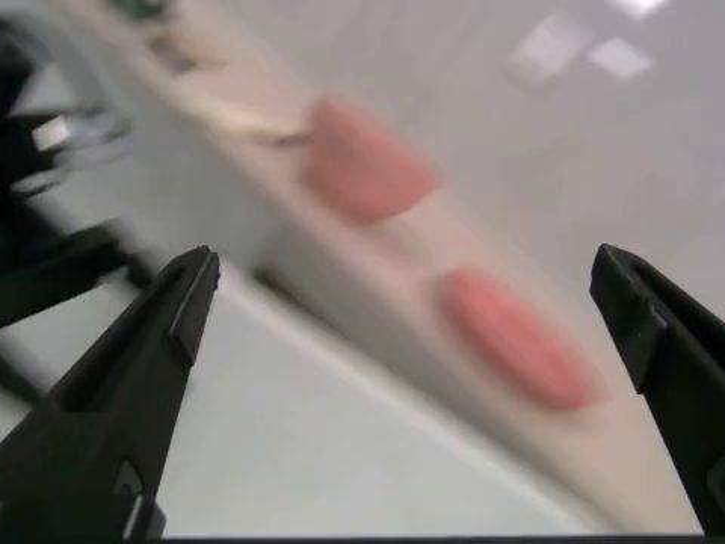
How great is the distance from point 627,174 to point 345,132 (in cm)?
63.6

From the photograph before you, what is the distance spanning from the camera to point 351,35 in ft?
3.521

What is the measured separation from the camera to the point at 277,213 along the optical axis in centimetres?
45.0

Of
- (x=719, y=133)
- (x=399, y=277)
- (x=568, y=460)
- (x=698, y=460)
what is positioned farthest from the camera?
(x=719, y=133)

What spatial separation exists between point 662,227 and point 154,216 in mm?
808

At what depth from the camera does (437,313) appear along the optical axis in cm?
43.8

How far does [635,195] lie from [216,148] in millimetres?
732

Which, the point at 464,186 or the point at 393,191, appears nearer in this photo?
the point at 393,191

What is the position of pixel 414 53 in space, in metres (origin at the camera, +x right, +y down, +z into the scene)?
(0.107, -0.450, 1.014)

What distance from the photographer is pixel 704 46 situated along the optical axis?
796mm

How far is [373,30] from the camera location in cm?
105.0

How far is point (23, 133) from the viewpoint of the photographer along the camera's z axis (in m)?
0.273

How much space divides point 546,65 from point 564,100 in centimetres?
7.4

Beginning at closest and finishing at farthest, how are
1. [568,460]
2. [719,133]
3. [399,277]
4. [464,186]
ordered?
[568,460], [399,277], [719,133], [464,186]

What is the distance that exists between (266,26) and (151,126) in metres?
0.779

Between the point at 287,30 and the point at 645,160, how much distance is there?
32.14 inches

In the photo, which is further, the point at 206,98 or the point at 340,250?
the point at 206,98

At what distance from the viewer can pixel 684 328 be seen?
89mm

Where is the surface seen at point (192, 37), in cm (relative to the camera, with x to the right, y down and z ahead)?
(-25.3, -35.0, 73.6)

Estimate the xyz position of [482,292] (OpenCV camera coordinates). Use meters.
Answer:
(0.132, 0.023, 0.539)

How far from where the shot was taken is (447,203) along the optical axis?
3.294 ft

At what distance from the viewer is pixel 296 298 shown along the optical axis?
1.529 ft

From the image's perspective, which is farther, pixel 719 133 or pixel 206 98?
pixel 719 133
